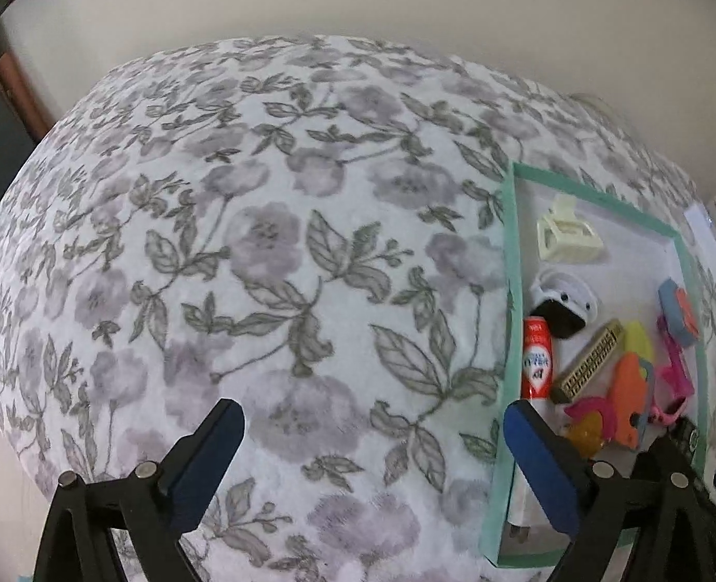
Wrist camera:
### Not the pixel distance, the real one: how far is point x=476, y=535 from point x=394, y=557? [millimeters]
53 millimeters

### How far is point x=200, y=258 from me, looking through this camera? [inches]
8.7 inches

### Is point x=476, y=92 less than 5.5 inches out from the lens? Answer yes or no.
no

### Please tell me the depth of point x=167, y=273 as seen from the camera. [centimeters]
21.6 centimeters

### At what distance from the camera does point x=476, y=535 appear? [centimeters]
14.3 centimeters

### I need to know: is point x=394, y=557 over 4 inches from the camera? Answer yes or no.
yes

